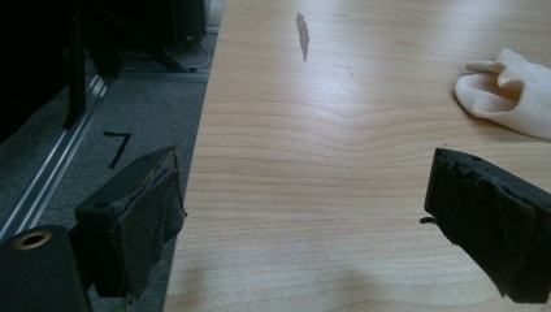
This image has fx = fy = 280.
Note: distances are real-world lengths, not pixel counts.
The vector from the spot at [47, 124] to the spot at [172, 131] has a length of 0.457 m.
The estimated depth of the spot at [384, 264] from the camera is 0.119 m.
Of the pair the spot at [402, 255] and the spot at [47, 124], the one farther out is the spot at [47, 124].
